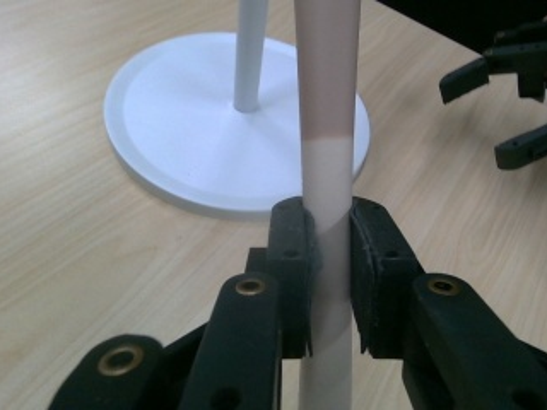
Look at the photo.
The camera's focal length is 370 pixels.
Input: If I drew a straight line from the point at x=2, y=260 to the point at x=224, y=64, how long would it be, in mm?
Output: Around 223 mm
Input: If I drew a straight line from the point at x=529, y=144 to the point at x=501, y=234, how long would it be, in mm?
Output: Around 79 mm
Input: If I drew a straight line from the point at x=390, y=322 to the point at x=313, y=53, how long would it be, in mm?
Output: Around 61 mm
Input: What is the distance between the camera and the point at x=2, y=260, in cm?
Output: Around 21.2 cm
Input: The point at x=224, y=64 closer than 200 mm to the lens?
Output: No
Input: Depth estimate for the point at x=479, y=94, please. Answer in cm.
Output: Around 38.6 cm
